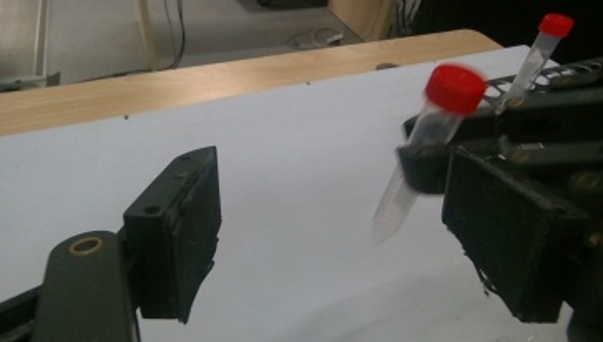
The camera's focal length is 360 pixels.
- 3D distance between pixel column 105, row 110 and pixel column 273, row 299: 27.6cm.
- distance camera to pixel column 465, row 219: 9.5cm.
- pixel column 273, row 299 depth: 23.8cm.
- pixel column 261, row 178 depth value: 31.1cm.
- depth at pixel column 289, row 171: 32.0cm.
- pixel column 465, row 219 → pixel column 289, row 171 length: 23.2cm.
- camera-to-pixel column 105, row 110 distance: 37.4cm.
